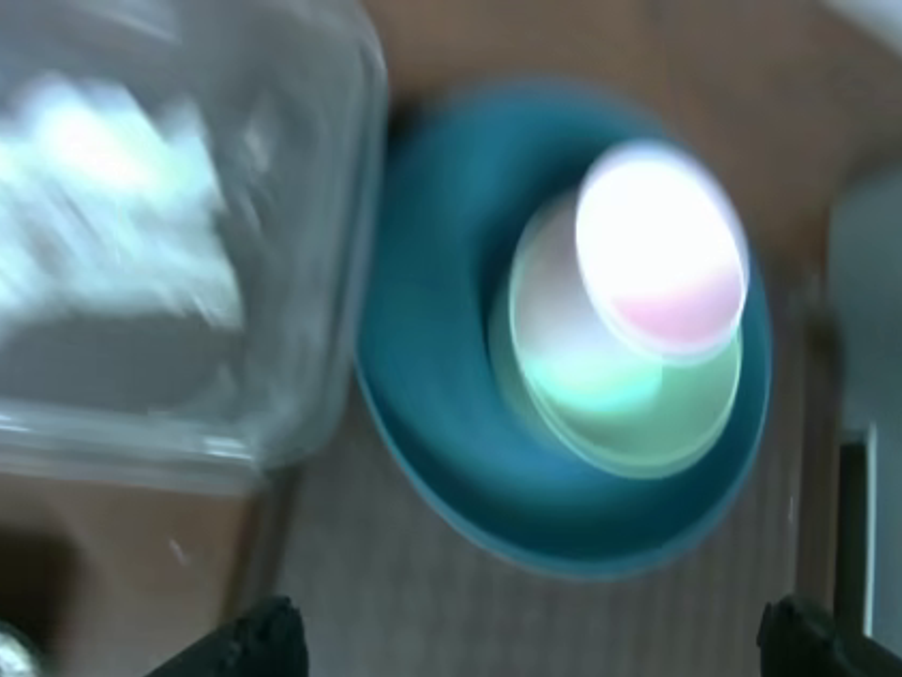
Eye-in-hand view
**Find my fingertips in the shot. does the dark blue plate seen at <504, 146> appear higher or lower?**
higher

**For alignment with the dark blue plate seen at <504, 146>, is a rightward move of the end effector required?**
no

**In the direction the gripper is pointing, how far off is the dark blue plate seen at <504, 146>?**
approximately 25.3 cm

